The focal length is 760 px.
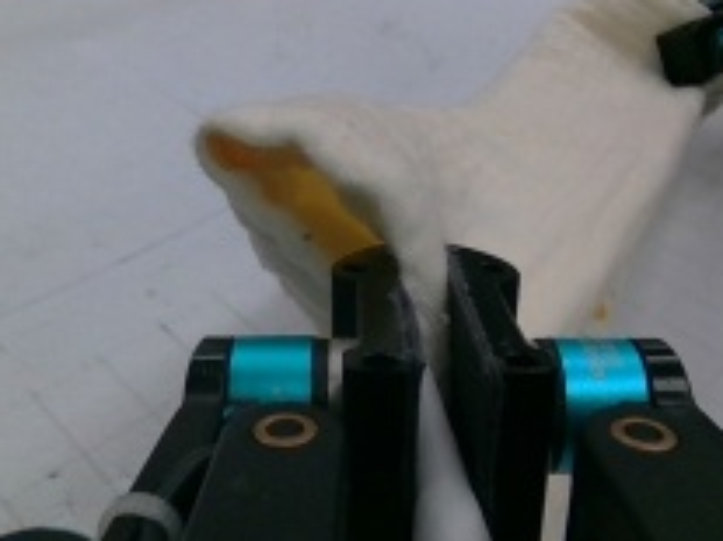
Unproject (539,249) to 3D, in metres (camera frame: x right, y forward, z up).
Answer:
(0.045, 0.195, 0.005)

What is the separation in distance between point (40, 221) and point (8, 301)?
39mm

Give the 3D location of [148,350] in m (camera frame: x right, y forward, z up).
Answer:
(-0.059, 0.208, -0.022)

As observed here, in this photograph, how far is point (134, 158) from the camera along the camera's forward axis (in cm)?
28.2

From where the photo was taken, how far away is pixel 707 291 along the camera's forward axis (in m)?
0.253

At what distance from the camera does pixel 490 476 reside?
82 mm

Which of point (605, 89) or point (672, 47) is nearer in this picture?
point (605, 89)

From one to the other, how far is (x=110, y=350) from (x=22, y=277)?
0.142 ft

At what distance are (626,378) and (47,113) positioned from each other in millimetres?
278

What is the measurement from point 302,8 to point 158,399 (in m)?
0.277

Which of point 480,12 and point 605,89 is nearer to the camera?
point 605,89

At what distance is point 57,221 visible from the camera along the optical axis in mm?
248

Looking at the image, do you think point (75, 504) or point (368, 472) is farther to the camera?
point (75, 504)

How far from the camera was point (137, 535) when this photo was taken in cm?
6.3

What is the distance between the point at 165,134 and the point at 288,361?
23.1 cm

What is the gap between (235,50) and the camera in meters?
0.361

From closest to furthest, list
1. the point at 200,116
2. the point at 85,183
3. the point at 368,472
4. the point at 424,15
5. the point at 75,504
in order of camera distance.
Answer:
the point at 368,472
the point at 75,504
the point at 85,183
the point at 200,116
the point at 424,15

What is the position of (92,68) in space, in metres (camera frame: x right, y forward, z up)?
(-0.120, 0.334, 0.090)

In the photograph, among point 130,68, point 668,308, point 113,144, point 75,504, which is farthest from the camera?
point 130,68

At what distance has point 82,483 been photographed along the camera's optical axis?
174mm

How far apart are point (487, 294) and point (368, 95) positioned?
25.1 cm

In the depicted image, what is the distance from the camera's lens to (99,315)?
21.7 centimetres

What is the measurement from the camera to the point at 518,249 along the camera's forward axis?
192mm
